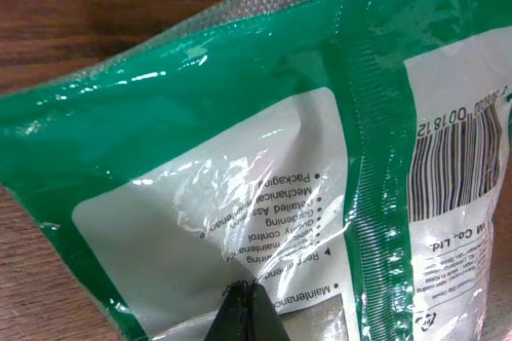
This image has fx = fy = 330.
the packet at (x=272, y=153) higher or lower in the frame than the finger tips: higher
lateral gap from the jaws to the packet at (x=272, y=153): right by 0.6 centimetres
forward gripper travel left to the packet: 0.7 centimetres
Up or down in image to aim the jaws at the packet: up
